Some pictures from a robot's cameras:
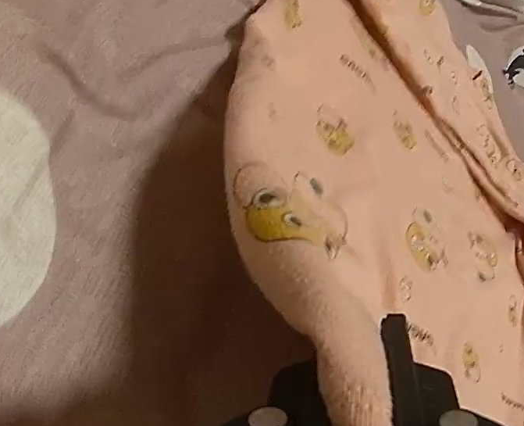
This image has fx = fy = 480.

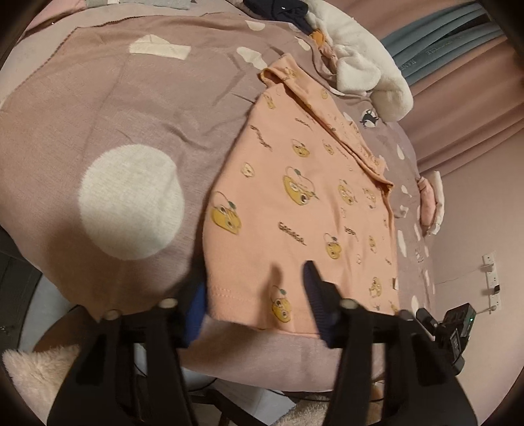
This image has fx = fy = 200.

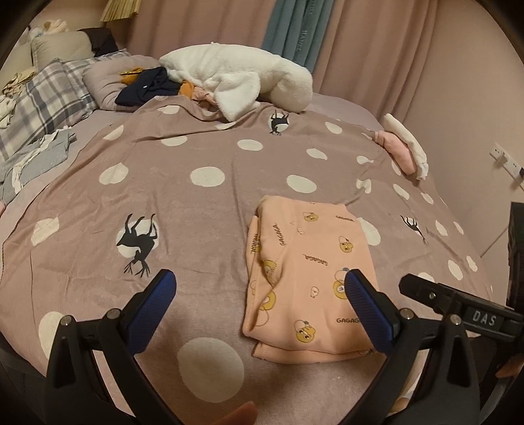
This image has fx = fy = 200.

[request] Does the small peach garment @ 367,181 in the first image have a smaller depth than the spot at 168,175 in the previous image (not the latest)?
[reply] No
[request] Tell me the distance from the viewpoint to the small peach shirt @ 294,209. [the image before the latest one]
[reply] 6.5 inches
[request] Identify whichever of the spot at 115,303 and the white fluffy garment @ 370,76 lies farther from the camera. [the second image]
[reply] The white fluffy garment @ 370,76
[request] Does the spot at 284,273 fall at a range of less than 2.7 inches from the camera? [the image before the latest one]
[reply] No
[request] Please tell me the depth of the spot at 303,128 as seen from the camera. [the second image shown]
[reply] 9.3 inches
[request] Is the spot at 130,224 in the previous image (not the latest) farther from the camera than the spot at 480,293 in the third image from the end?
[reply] No
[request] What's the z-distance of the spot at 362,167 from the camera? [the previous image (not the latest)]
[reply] 13.1 inches
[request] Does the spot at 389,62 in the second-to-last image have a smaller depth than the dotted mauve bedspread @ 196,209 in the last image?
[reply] No
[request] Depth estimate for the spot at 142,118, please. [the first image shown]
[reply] 6.0 inches
